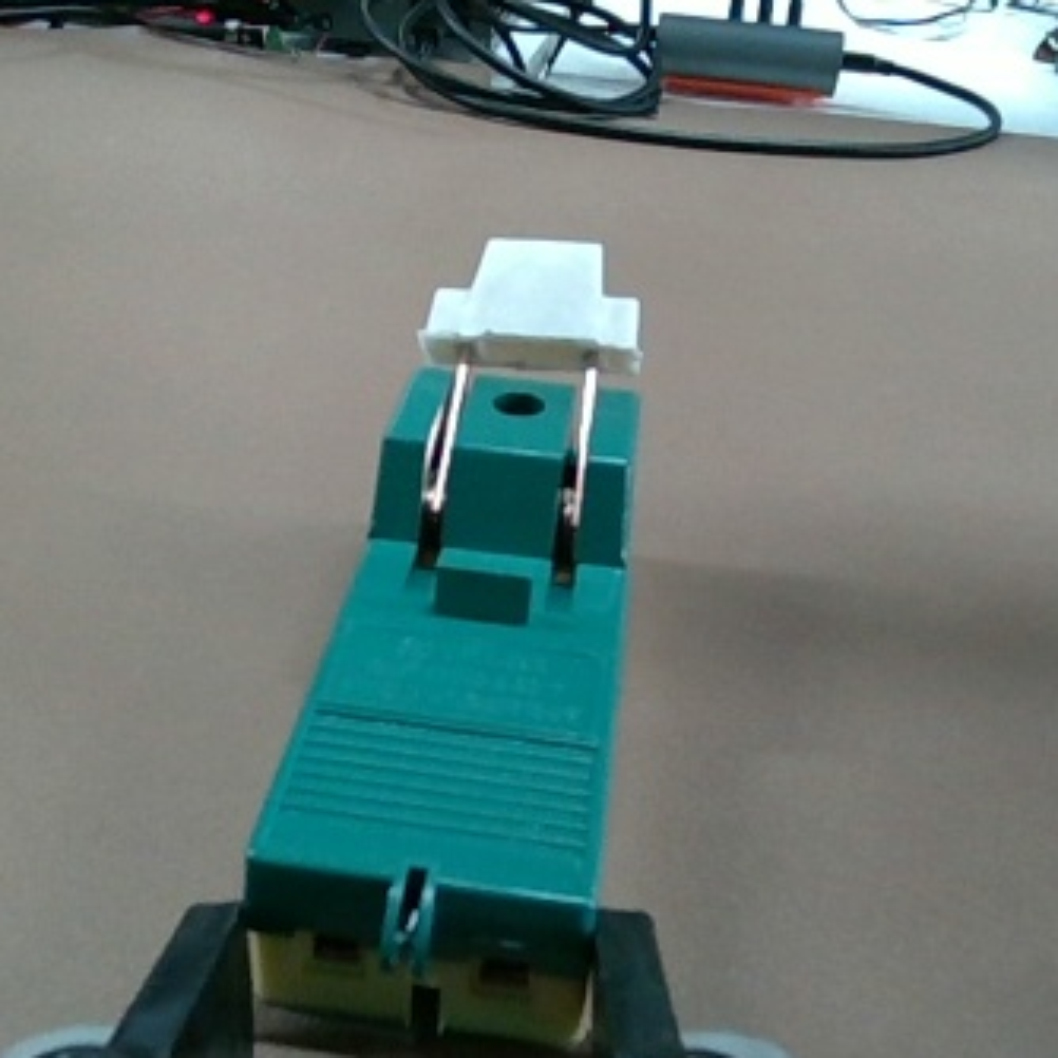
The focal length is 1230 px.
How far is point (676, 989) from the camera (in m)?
0.17
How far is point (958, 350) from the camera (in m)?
0.36
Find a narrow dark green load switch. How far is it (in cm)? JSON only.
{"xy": [426, 850], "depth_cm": 14.9}
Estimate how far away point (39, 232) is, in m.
0.39
